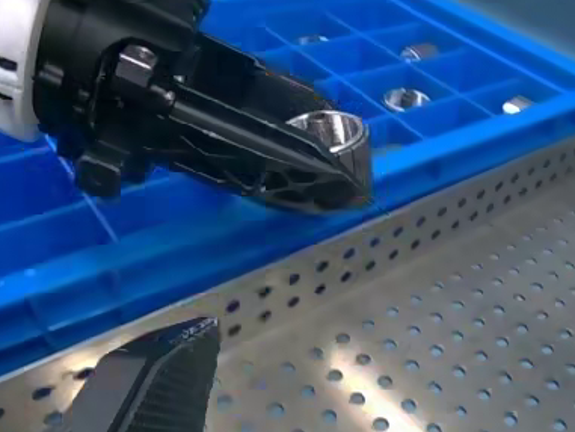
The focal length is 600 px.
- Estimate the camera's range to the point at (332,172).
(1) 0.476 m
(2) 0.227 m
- (2)
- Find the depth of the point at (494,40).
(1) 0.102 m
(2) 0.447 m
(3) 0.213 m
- (2)
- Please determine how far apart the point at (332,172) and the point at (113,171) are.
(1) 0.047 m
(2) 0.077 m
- (2)
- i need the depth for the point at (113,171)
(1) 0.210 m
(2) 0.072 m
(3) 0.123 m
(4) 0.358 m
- (1)
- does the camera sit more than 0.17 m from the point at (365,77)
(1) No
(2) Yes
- (2)
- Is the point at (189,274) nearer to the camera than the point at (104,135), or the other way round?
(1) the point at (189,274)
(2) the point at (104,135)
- (2)
